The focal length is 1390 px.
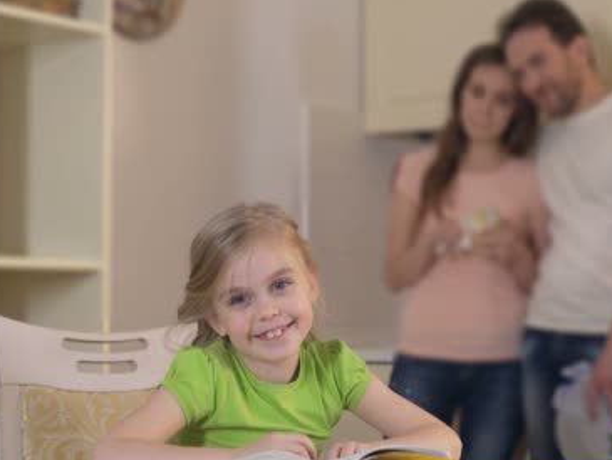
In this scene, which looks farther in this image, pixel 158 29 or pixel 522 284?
pixel 158 29

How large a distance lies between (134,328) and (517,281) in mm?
1168

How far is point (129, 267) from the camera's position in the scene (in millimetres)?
3937

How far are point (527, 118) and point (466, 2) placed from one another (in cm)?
77

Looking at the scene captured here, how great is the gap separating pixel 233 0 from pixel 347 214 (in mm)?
763

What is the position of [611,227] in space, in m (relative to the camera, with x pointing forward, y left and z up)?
(3.20, -0.71, 0.01)

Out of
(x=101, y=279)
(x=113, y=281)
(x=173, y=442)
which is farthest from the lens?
(x=113, y=281)

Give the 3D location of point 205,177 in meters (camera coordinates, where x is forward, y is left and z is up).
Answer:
(4.23, 0.31, 0.16)

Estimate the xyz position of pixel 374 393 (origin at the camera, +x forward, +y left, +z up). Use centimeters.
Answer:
(182, -9, -22)

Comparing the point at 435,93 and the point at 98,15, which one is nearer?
the point at 98,15

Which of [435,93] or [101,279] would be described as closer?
[101,279]

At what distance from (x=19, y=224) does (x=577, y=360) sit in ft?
4.66

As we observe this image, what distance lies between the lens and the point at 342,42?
4.33 m

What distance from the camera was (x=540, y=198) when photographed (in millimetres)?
3374

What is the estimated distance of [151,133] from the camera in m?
4.05

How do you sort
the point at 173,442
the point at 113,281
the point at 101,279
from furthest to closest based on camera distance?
the point at 113,281 > the point at 101,279 > the point at 173,442

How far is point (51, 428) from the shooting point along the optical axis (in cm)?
186

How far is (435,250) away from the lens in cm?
340

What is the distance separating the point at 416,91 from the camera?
4.14m

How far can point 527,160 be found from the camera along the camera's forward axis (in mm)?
3415

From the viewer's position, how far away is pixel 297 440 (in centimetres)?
150

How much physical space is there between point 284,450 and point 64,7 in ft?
6.89

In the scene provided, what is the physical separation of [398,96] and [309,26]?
1.22ft
